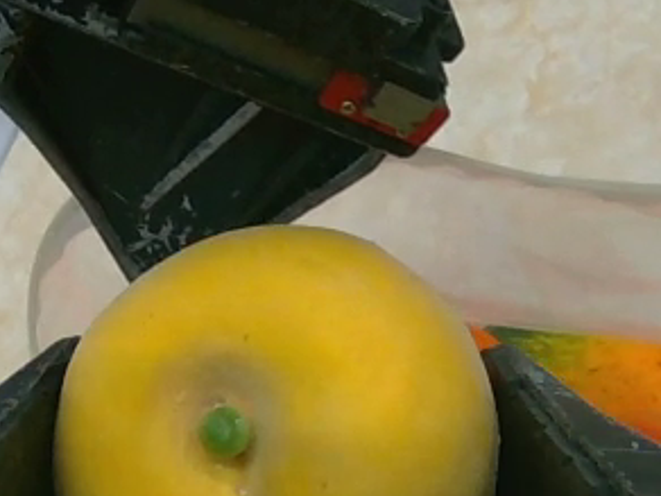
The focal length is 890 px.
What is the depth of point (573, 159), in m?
0.467
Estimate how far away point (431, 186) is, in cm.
50.4
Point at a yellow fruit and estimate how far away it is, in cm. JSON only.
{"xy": [279, 424], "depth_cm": 10.6}
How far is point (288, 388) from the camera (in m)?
0.107
